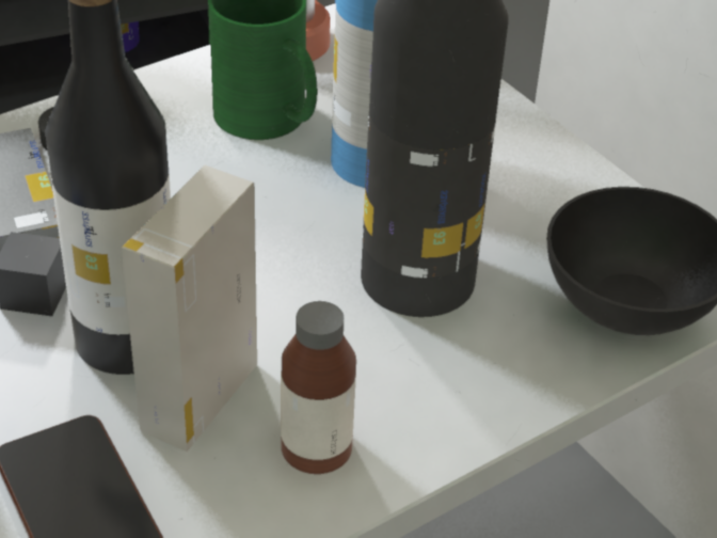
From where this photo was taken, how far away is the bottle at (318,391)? 33.8 in.
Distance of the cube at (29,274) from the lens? 38.9 in.
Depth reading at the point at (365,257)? 40.5 in.
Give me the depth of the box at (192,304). 33.5 in.
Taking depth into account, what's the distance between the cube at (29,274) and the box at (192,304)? 7.6 in.
